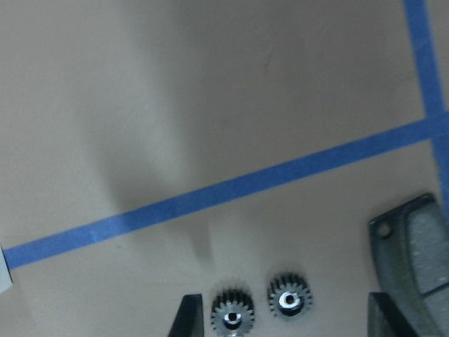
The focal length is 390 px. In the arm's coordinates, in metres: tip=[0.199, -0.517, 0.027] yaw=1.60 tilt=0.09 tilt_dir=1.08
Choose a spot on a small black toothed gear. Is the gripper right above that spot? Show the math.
Small black toothed gear: pixel (288, 292)
Spot straight below the gripper: (273, 272)
Gap right in the image ≈ 0.007 m
Gap up in the image ≈ -0.009 m
Image right, in the arm's axes = (cos(yaw), sin(yaw)) = (cos(1.60), sin(1.60)) = (-0.029, 1.000)
Image up, in the arm's axes = (-sin(yaw), cos(yaw)) = (-1.000, -0.029)
Move = gap right × image right + gap up × image up = 0.007 × (-0.029, 1.000) + (-0.009) × (-1.000, -0.029) = (0.009, 0.007) m
New position = tip + move = (0.199, -0.517) + (0.009, 0.007) = (0.208, -0.510) m
Distance to move = √(0.009² + 0.007²) = 0.011 m
Lined up (within 0.02 m)? 0.011 < 0.02, so yes
